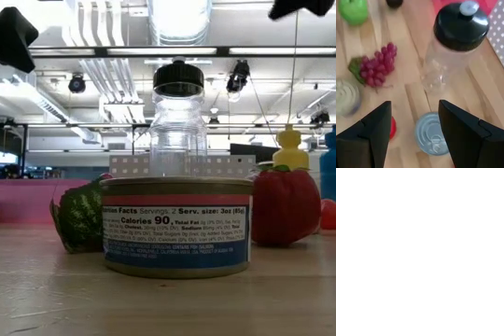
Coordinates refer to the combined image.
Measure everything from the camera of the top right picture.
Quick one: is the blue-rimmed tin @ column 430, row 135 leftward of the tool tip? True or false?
false
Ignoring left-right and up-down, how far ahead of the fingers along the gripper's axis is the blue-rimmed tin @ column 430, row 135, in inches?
5.8 inches
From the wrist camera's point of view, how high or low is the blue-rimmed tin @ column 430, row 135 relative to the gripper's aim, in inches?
5.8 inches down
